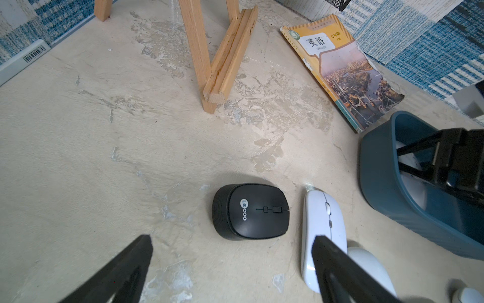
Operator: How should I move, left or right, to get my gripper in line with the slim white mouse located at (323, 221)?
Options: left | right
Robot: right
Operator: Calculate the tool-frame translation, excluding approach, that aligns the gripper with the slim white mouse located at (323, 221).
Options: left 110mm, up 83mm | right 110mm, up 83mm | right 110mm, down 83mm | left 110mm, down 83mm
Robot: right 110mm, down 83mm
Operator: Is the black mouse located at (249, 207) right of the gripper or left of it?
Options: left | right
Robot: right
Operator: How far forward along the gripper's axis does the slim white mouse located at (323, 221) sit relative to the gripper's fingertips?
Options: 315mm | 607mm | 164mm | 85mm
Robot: 85mm
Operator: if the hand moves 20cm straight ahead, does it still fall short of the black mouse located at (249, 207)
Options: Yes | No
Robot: No
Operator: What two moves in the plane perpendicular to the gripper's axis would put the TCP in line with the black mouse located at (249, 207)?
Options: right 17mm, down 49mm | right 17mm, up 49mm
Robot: right 17mm, down 49mm
